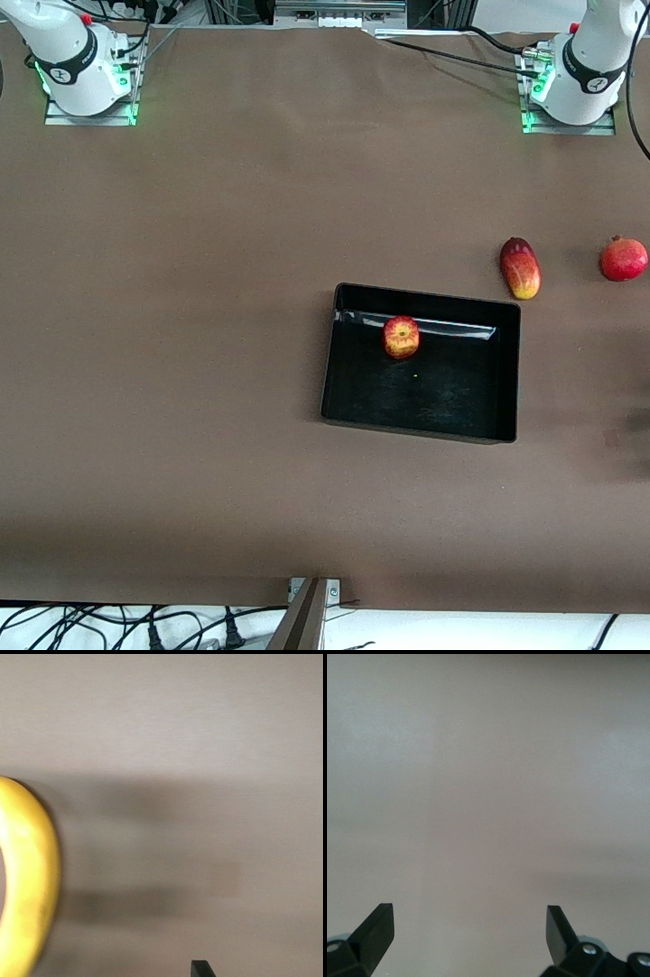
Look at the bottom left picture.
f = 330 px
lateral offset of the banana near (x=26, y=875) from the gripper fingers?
Left 5.5cm.

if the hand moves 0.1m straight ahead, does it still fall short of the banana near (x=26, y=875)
No.

